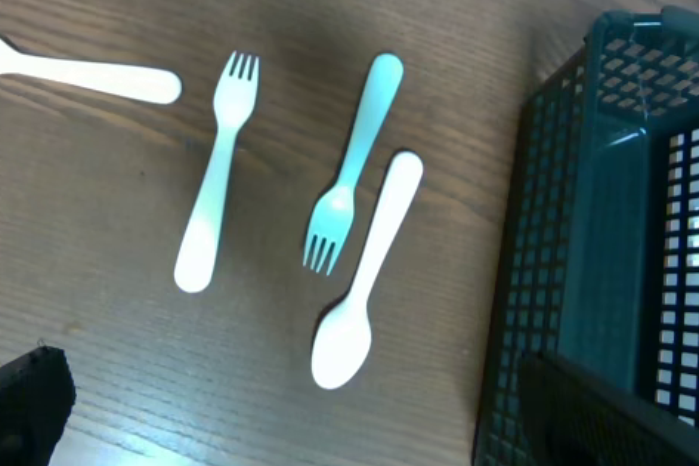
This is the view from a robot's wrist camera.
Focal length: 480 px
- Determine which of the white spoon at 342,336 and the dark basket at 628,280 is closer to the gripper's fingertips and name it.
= white spoon
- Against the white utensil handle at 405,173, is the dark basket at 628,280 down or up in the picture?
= down
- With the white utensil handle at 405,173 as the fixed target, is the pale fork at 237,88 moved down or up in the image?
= down
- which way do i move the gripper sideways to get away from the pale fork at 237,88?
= right
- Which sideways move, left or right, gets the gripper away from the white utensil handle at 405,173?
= left
